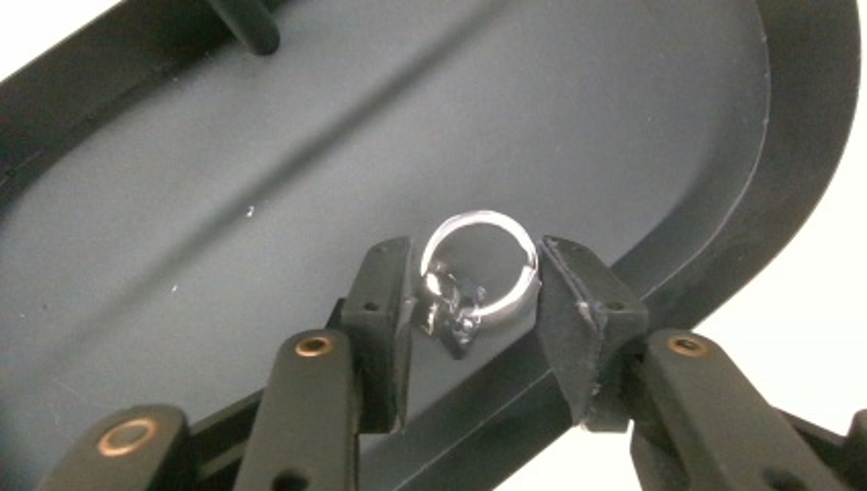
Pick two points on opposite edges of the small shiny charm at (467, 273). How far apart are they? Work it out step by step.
Actual span ≈ 3.4 cm
Edges: (435, 232), (504, 318)
Span in pixels = √((504 − 435)² + (318 − 232)²) = 110 px
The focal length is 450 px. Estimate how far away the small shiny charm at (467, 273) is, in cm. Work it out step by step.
Distance = focal length × actual span / span in pixels = 450 × 3.4 / 110 = 13.9 cm
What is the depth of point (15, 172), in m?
0.13
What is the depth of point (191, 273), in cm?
13.6
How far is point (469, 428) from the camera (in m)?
0.15
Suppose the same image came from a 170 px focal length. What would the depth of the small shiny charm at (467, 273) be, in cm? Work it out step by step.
Distance = focal length × actual span / span in pixels = 170 × 3.4 / 110 = 5.3 cm
